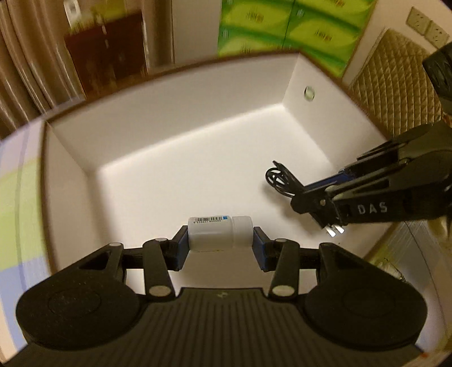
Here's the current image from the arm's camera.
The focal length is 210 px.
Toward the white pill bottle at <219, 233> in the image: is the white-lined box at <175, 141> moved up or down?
Down.
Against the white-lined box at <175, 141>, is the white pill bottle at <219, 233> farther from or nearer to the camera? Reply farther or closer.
Closer.
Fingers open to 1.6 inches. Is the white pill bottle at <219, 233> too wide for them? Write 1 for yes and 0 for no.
0
